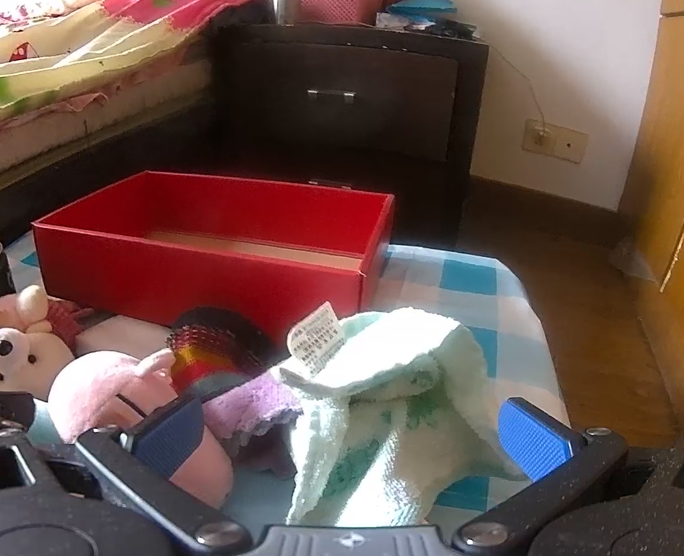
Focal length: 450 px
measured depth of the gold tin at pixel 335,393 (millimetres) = can't see any gold tin
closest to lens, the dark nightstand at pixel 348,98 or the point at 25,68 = point at 25,68
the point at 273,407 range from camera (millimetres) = 209
